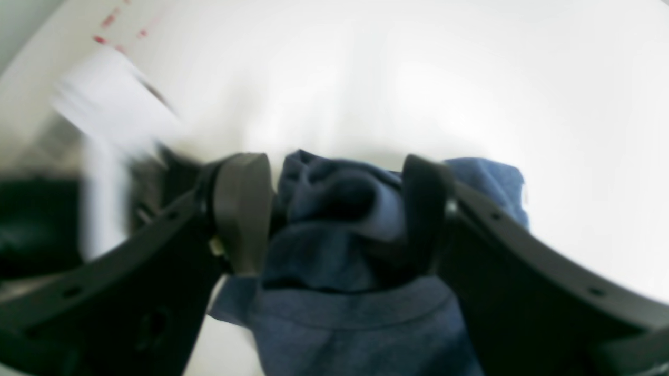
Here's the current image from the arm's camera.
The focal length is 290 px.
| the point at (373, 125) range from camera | 29.7 centimetres |
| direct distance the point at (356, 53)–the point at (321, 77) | 5.1 centimetres |
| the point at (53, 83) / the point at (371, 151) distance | 41.0 centimetres |
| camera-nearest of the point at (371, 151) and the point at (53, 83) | The point at (371, 151) |
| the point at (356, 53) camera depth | 33.2 centimetres |
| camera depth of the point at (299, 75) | 32.9 centimetres |
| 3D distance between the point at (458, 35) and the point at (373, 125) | 15.4 centimetres |
